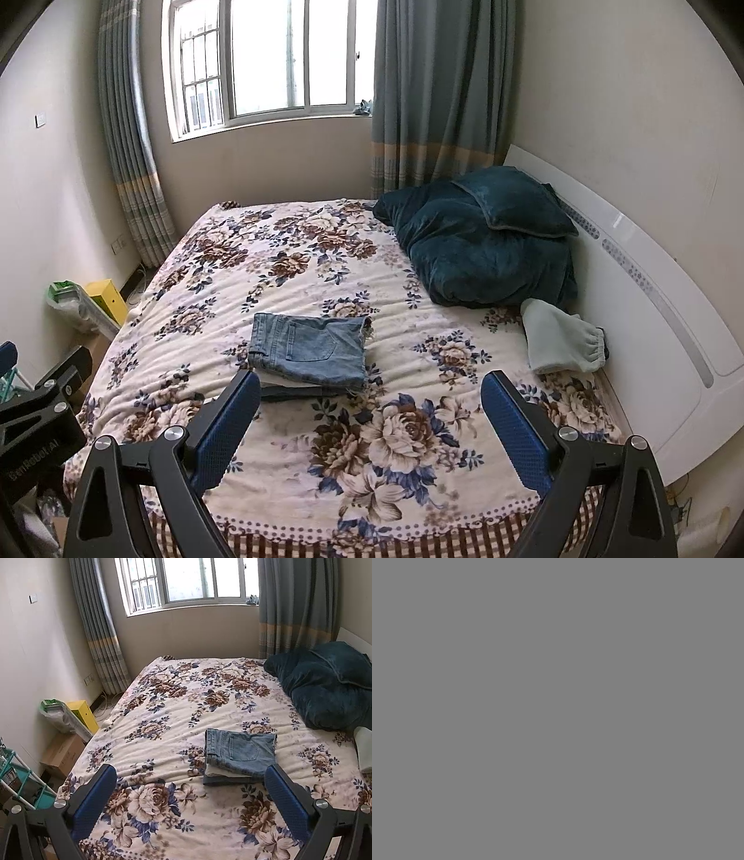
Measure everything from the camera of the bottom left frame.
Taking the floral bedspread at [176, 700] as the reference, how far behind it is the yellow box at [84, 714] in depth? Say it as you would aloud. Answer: forty-one centimetres
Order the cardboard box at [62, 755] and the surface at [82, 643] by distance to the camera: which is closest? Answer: the cardboard box at [62, 755]
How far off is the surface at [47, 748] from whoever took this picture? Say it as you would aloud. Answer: one hundred thirty-two centimetres
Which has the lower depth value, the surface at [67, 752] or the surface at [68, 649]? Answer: the surface at [67, 752]
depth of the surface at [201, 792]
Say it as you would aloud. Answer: sixty-seven centimetres
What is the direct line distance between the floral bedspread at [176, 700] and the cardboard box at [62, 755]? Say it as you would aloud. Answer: one hundred ten centimetres
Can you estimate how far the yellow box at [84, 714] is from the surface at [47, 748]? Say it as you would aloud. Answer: fifty-two centimetres
